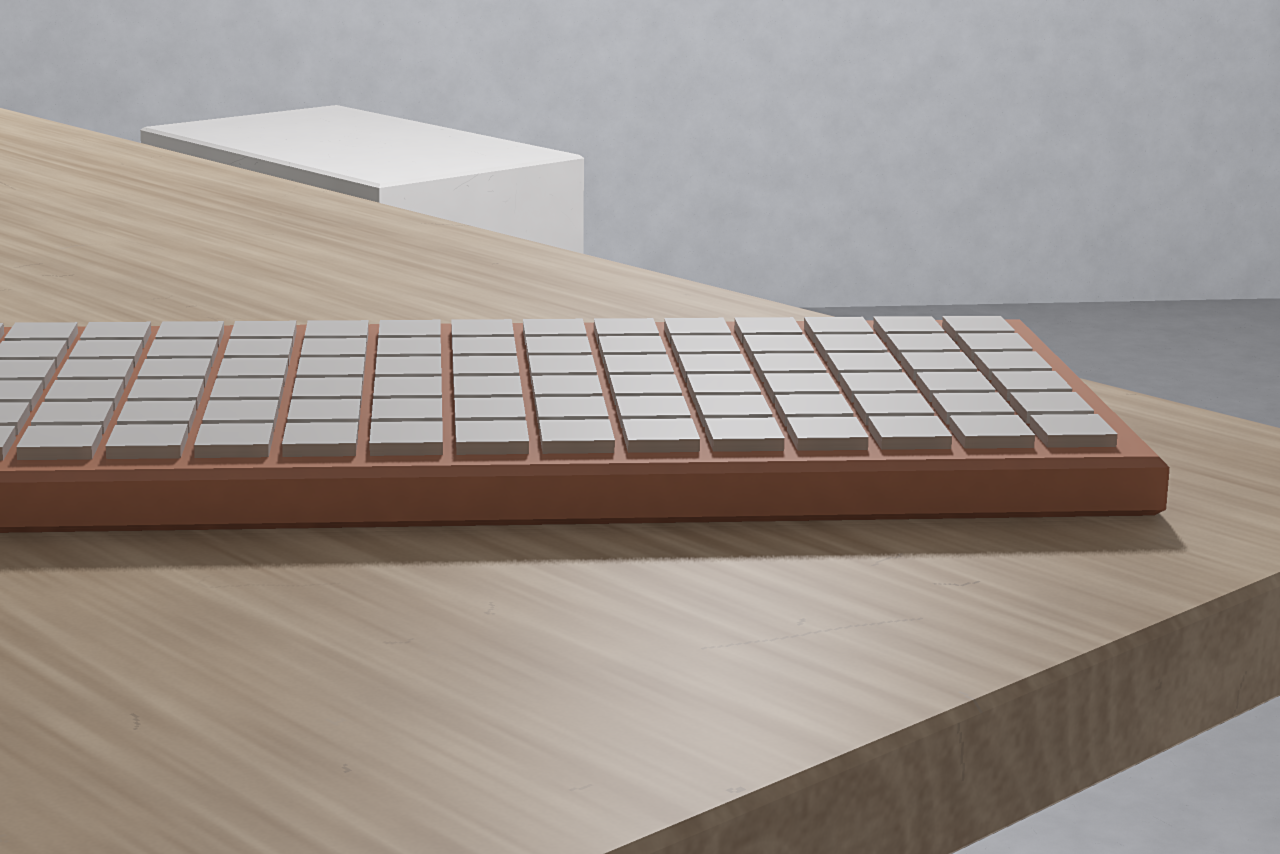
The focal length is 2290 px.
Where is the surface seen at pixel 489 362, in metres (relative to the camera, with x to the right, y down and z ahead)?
(-0.037, -0.016, 0.568)

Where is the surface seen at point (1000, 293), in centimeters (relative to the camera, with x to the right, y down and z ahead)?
(63.6, -23.5, 403.1)

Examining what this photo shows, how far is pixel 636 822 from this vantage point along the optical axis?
36.5 centimetres

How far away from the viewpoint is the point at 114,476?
1.607ft

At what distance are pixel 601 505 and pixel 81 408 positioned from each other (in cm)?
12.4

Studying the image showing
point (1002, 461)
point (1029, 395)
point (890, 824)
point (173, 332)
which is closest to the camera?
point (890, 824)

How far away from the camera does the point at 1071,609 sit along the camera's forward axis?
0.458 meters

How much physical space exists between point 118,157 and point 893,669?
1.927 feet

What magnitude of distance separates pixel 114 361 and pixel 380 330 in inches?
2.79

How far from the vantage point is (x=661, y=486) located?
1.642ft

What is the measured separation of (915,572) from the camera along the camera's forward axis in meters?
0.477

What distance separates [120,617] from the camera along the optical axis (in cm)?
44.6

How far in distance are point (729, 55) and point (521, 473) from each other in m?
3.408

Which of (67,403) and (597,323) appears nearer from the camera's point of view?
(67,403)

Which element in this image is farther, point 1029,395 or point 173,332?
point 173,332

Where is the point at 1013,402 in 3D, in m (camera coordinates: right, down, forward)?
(0.089, -0.006, 0.546)

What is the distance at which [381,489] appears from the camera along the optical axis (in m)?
0.495

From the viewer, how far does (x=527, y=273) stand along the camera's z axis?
0.739m

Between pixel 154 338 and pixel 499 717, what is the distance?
0.760 feet

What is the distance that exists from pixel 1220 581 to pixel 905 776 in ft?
0.355

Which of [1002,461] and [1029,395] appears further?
[1029,395]

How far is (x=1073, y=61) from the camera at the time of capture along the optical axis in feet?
12.890

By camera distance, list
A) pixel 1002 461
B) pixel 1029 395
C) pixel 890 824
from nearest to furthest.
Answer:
1. pixel 890 824
2. pixel 1002 461
3. pixel 1029 395
